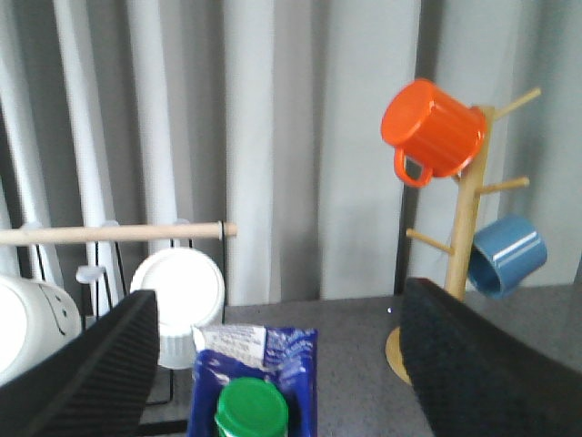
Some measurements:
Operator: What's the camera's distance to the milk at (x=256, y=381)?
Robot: 20.2 centimetres
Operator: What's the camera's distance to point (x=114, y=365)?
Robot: 8.2 centimetres
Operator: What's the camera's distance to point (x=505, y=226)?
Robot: 49.1 centimetres
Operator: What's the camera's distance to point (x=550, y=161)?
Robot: 65.1 centimetres
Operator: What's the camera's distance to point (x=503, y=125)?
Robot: 60.8 centimetres
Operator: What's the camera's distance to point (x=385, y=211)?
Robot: 60.7 centimetres
